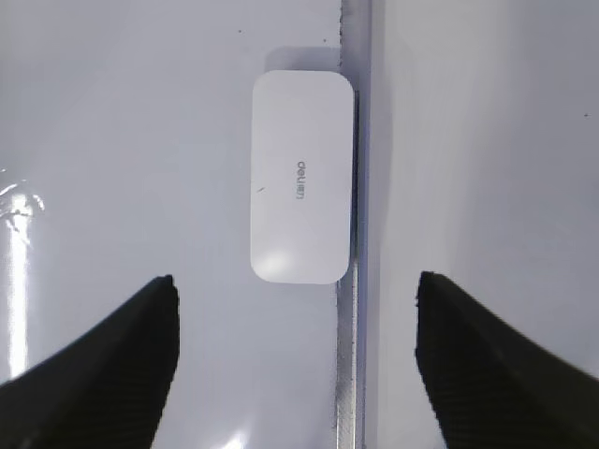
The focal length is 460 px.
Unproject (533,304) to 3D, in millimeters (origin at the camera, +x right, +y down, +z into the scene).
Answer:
(160, 67, 321)

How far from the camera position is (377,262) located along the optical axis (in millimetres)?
321

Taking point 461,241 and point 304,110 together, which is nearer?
point 304,110

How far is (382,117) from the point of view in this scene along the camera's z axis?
31.3cm

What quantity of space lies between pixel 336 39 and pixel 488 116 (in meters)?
0.114

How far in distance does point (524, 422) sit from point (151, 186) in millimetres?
283

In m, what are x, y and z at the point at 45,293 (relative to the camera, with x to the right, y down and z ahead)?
(-0.177, 0.060, 0.321)

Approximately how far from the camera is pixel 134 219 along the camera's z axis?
31.6 cm

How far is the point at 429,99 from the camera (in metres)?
0.311

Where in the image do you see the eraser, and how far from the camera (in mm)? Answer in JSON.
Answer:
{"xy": [301, 177], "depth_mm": 279}

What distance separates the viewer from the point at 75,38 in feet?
1.005

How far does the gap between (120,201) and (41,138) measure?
0.066m

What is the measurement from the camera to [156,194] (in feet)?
1.030

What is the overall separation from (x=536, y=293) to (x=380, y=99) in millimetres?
172

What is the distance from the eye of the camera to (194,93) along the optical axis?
0.308 meters

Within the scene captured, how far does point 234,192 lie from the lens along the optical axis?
313mm

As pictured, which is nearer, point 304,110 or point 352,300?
point 304,110

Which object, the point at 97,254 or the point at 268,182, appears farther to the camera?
the point at 97,254
